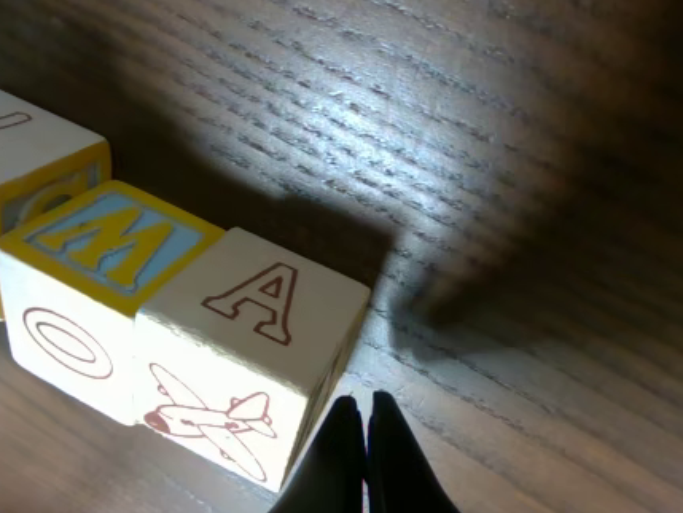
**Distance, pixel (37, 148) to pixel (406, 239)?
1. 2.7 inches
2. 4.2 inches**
1

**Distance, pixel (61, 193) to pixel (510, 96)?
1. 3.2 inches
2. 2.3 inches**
1

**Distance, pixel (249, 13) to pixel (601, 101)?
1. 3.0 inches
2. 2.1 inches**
2

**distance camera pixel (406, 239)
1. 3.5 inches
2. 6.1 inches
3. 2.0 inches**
1

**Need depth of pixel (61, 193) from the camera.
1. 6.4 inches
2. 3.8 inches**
2

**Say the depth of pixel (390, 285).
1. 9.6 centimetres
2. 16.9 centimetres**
1

